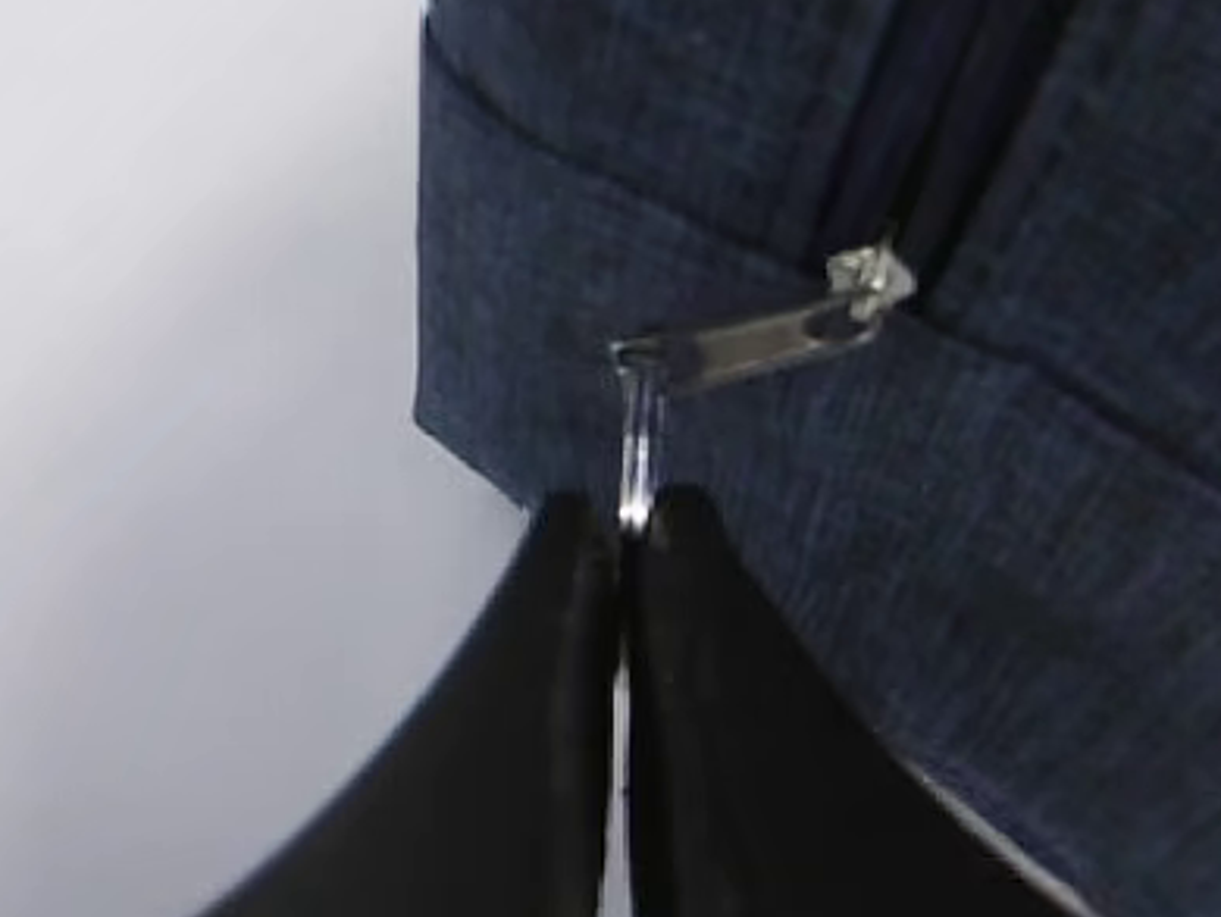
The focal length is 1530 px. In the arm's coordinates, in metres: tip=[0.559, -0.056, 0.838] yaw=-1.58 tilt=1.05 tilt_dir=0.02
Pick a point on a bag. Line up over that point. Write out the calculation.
Bag: pixel (1122, 142)
Where the gripper would land: (640, 878)
Offset right in the image ≈ 0.034 m
Offset up in the image ≈ 0.014 m
Image right, in the arm's axes = (cos(yaw), sin(yaw)) = (cos(-1.58), sin(-1.58)) = (-0.009, -1.000)
Image up, in the arm's axes = (-sin(yaw), cos(yaw)) = (1.000, -0.009)
Move = offset right * image right + offset up * image up = 0.034 * (-0.009, -1.000) + 0.014 * (1.000, -0.009) = (0.014, -0.034) m
Target = tip + move = (0.559, -0.056) + (0.014, -0.034) = (0.573, -0.090) m
Distance to move = sqrt(0.014^2 + (-0.034)^2) = 0.037 m
Lined up before moving (within 0.02 m)? 0.037 >= 0.02, so no
